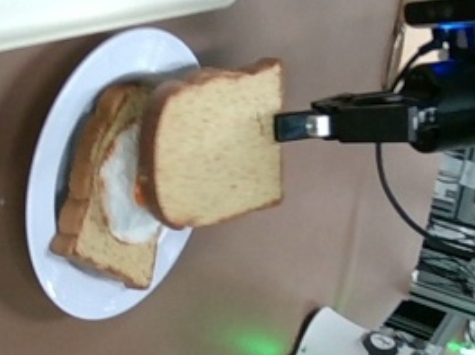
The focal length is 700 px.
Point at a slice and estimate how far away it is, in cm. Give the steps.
Position in the image: (210, 152)
Edges: (211, 69), (211, 224)
Span in pixels = 224 - 69 = 155 px
Actual span ≈ 11.7 cm
Depth = focal length · actual span / span in pixels = 700 · 11.7 / 155 = 52.8 cm
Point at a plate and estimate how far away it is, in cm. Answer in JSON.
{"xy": [82, 292], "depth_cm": 51.1}
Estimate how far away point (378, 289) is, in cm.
142.3
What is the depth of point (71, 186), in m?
0.475
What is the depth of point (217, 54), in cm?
63.4
